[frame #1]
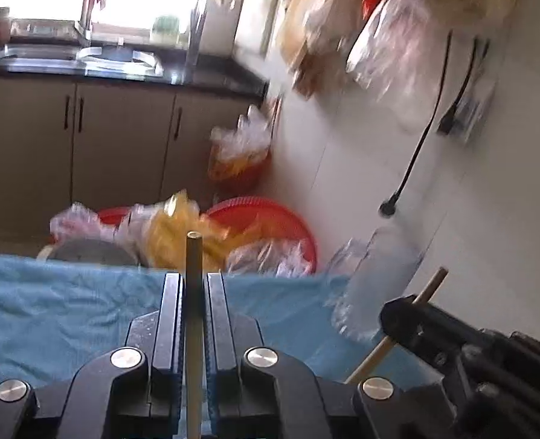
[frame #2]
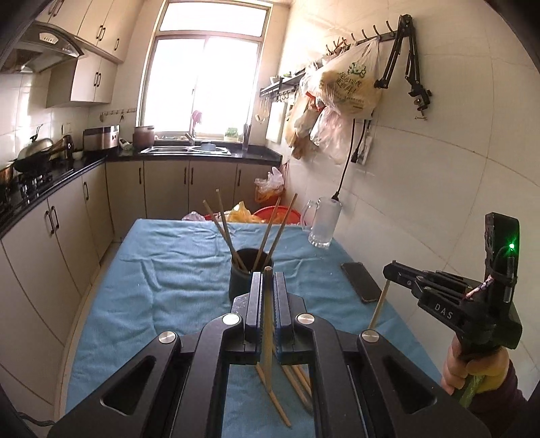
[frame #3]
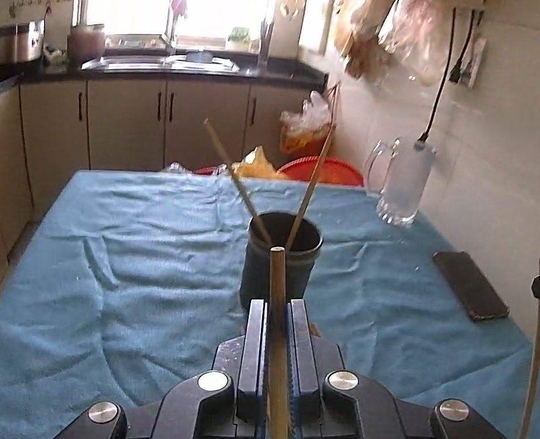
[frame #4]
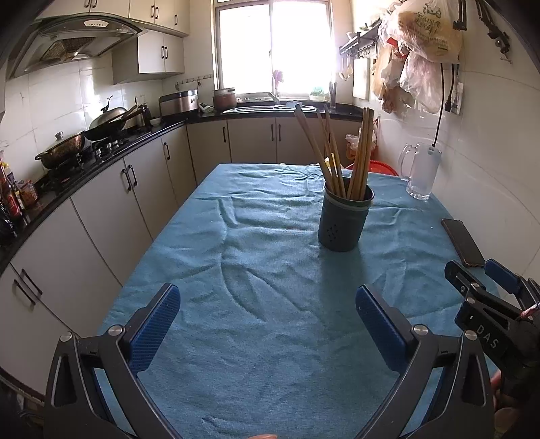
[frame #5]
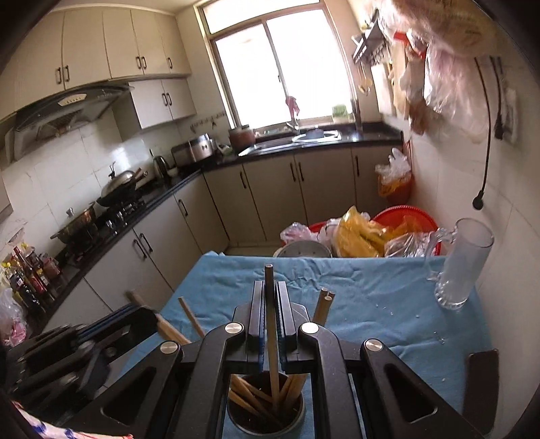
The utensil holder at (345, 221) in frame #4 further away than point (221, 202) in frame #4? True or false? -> false
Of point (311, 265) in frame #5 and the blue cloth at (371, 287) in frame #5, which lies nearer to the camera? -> the blue cloth at (371, 287) in frame #5
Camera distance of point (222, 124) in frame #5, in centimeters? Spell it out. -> one hundred seventy-seven centimetres
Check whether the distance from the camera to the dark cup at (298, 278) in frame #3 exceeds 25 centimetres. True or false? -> true
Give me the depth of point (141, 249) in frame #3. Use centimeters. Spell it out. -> forty-seven centimetres
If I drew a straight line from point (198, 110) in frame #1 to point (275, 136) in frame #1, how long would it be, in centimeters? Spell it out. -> thirty-one centimetres
